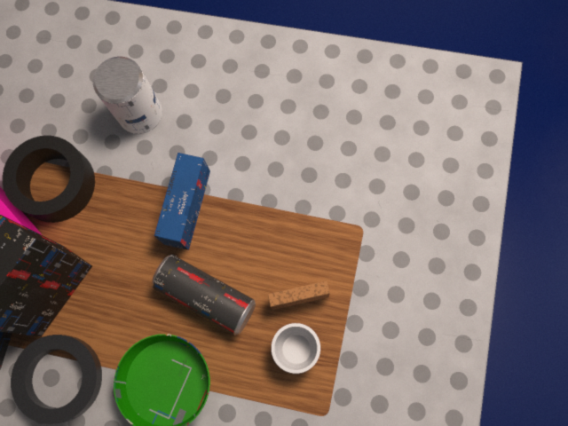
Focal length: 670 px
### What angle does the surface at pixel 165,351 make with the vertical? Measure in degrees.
90°

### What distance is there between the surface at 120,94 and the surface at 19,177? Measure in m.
0.20 m

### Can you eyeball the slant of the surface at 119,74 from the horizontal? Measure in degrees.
0°

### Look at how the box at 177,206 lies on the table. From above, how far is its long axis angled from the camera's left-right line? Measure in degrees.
77°

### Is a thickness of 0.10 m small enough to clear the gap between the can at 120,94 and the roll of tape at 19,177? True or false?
false

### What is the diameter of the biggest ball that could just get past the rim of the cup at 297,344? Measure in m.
0.05 m

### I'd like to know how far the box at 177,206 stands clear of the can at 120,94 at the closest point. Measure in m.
0.07 m

